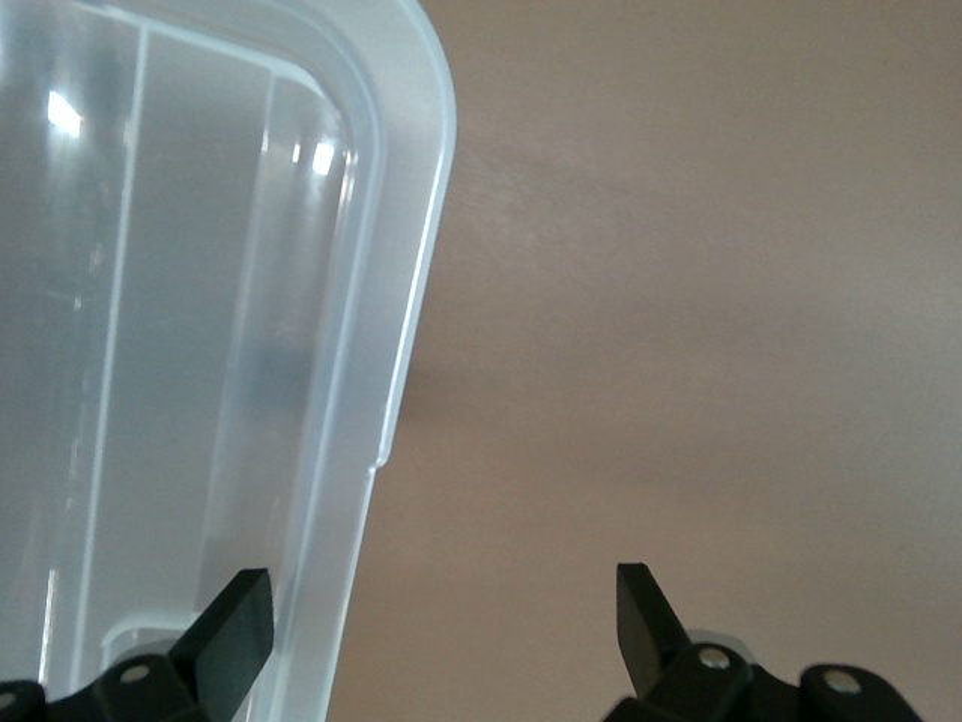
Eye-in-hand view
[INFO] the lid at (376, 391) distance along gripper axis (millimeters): 21
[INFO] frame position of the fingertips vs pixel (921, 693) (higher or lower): higher
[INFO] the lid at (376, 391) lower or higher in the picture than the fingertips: higher
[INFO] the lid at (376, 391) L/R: left
